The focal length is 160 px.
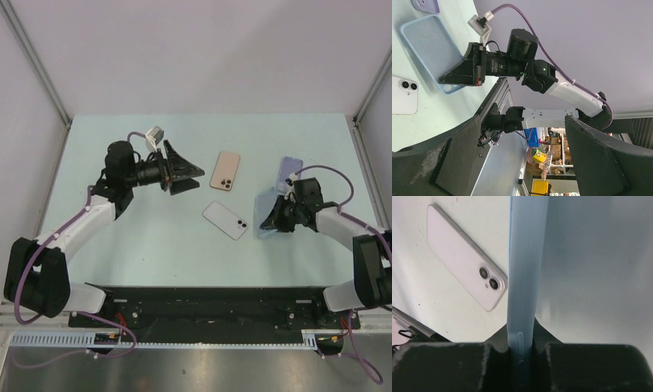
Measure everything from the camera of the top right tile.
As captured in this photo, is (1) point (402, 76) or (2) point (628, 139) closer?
(1) point (402, 76)

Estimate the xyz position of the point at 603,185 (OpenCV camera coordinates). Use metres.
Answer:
(0.038, 0.042, 0.076)

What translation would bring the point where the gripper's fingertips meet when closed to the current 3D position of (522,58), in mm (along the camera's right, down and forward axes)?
(-1, -119, 246)

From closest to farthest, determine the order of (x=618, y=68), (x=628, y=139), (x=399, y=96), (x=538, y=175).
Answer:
(x=399, y=96), (x=618, y=68), (x=538, y=175), (x=628, y=139)

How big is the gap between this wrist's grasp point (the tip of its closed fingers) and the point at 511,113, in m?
0.43

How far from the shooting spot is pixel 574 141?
0.12m

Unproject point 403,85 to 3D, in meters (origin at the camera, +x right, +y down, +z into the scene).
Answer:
(-0.238, -0.027, 0.313)

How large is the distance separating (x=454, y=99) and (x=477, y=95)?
0.13 m

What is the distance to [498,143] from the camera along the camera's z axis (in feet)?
2.30

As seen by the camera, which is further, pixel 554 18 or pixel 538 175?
pixel 538 175

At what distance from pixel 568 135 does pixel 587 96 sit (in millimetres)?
361

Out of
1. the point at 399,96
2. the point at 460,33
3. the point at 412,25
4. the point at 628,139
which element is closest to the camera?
the point at 399,96

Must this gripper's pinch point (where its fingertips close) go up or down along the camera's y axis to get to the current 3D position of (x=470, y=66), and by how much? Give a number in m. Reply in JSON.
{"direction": "up", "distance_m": 0.096}

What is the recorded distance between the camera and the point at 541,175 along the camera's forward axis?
3645mm

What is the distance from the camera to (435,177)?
75mm

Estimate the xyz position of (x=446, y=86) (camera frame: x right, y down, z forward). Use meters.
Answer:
(-0.194, -0.033, 0.399)

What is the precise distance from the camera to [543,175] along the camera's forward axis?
3.58 metres

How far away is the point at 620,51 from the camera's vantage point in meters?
0.70

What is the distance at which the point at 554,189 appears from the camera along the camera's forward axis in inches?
153.26

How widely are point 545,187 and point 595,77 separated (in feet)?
11.59

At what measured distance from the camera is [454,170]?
9.3 cm

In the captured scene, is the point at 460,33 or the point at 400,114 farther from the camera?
the point at 460,33

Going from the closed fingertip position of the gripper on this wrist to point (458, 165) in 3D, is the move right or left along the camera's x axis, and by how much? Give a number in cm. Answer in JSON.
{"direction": "left", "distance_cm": 3.9}

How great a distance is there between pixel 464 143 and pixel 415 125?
0.964 feet

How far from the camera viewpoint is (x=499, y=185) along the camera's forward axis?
66.7 centimetres

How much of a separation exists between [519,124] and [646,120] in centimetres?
392.4

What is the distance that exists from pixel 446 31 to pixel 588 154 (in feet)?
1.42
